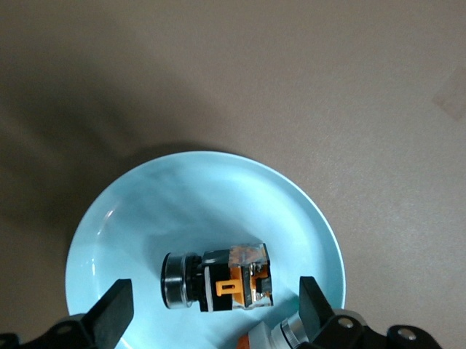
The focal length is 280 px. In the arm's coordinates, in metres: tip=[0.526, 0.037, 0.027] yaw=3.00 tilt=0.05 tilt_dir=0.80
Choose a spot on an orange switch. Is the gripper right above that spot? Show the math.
Orange switch: pixel (218, 280)
Going straight down, the gripper lands at: (218, 281)
Offset right in the image ≈ 0.000 m
Offset up in the image ≈ 0.000 m
Image right, in the arm's axes = (cos(yaw), sin(yaw)) = (cos(3.00), sin(3.00)) = (-0.990, 0.141)
Image up, in the arm's axes = (-sin(yaw), cos(yaw)) = (-0.141, -0.990)
Move = offset right × image right + offset up × image up = 0.000 × (-0.990, 0.141) + 0.000 × (-0.141, -0.990) = (0.000, 0.000) m
Target = tip + move = (0.526, 0.037) + (0.000, 0.000) = (0.526, 0.037) m
Length of the move = √(0.000² + 0.000²) = 0.000 m
Lined up (within 0.02 m)? 0.000 < 0.02, so yes
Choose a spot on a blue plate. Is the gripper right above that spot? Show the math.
Blue plate: pixel (211, 196)
Going straight down, the gripper lands at: (218, 281)
Offset right in the image ≈ -0.006 m
Offset up in the image ≈ 0.046 m
Image right, in the arm's axes = (cos(yaw), sin(yaw)) = (cos(3.00), sin(3.00)) = (-0.990, 0.141)
Image up, in the arm's axes = (-sin(yaw), cos(yaw)) = (-0.141, -0.990)
Move = offset right × image right + offset up × image up = -0.006 × (-0.990, 0.141) + 0.046 × (-0.141, -0.990) = (-0.001, -0.046) m
Target = tip + move = (0.526, 0.037) + (-0.001, -0.046) = (0.525, -0.009) m
Length of the move = √((-0.001)² + (-0.046)²) = 0.046 m
Lined up (within 0.02 m)? 0.046 ≥ 0.02, so no
